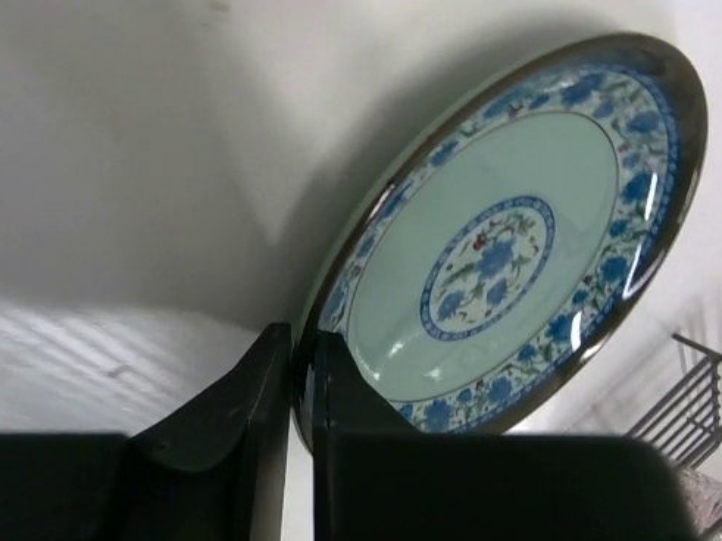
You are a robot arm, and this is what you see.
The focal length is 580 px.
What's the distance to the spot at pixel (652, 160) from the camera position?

I'd say 18.7 cm.

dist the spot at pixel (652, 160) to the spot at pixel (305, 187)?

I get 12.0 cm.

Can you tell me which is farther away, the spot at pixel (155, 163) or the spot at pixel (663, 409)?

The spot at pixel (663, 409) is further.

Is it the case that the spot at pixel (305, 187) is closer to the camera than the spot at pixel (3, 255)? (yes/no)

No

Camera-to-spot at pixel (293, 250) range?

Estimated at 13.9 cm.

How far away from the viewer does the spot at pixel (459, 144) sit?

Looks like 14.4 cm.

